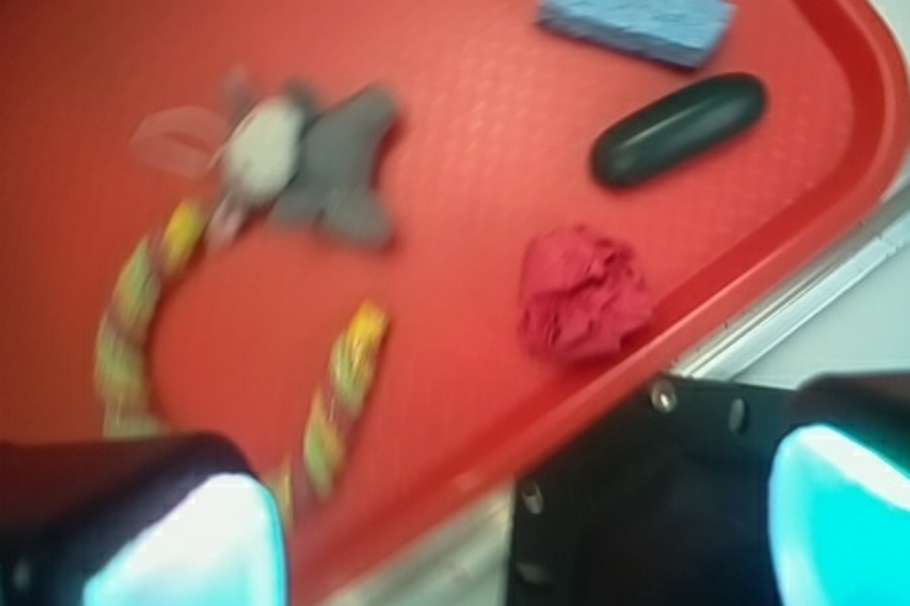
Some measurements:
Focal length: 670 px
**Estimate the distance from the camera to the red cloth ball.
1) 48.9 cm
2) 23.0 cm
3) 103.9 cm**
2

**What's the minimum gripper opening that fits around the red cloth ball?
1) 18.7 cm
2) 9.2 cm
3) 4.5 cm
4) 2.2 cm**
3

